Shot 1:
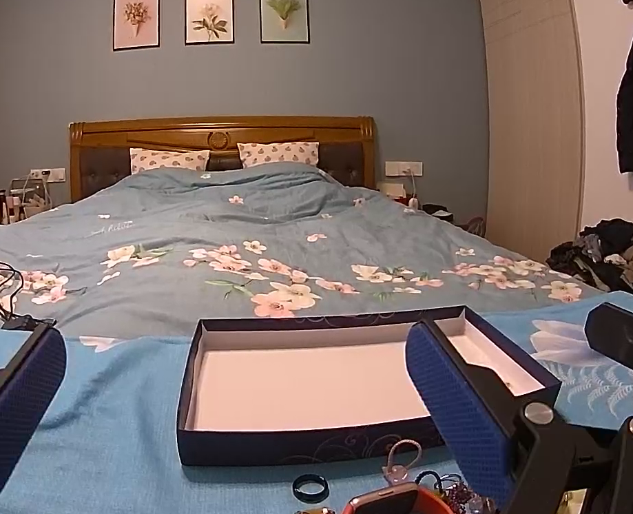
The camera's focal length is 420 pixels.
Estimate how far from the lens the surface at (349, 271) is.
The surface at (349, 271) lies at roughly 105 cm from the camera.
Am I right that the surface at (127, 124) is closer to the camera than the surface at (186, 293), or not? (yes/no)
no
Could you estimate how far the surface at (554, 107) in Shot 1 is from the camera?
As far as I can tell, the surface at (554, 107) in Shot 1 is 196 cm from the camera.
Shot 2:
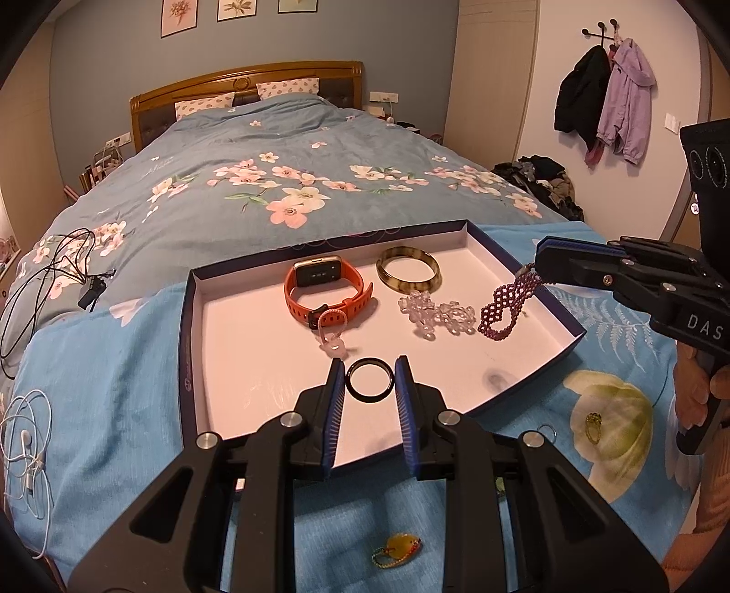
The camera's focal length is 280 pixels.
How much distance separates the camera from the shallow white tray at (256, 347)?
The picture puts the shallow white tray at (256, 347) at a depth of 20 cm.
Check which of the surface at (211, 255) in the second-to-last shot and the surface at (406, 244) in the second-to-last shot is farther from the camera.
Comparing how far the surface at (211, 255) in the second-to-last shot and the surface at (406, 244) in the second-to-last shot are from the camera, the farther is the surface at (406, 244) in the second-to-last shot.
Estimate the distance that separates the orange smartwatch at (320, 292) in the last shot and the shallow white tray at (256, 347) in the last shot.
The distance from the orange smartwatch at (320, 292) in the last shot to the shallow white tray at (256, 347) in the last shot is 8 cm.
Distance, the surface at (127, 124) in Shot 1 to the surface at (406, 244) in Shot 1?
The actual distance between the surface at (127, 124) in Shot 1 and the surface at (406, 244) in Shot 1 is close to 179 cm.
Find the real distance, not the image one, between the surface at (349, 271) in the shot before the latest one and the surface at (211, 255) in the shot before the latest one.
The direct distance between the surface at (349, 271) in the shot before the latest one and the surface at (211, 255) in the shot before the latest one works out to 34 cm.
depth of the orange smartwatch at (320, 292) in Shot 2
From where the picture was taken, the orange smartwatch at (320, 292) in Shot 2 is about 24 cm away.
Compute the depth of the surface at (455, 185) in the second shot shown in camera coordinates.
The range from the camera to the surface at (455, 185) in the second shot shown is 73 cm.
